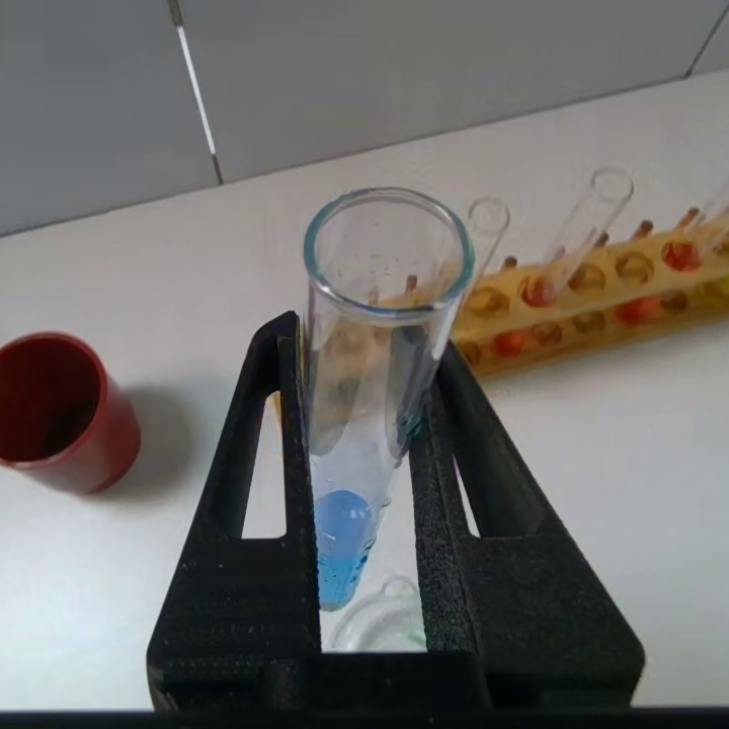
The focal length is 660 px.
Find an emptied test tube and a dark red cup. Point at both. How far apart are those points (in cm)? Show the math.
Emptied test tube: pixel (608, 195), depth ≈ 28.4 cm
Dark red cup: pixel (49, 408), depth ≈ 43.7 cm
Offset across the image ≈ 32.0 cm
Depth offset = 43.7 − 28.4 = 15.3 cm
Total distance = √(offset across the image² + depth offset²) = √(32.0² + 15.3²) = 35.5 cm
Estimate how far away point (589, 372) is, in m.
0.450
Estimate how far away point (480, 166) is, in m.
0.532
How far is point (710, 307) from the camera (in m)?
0.452
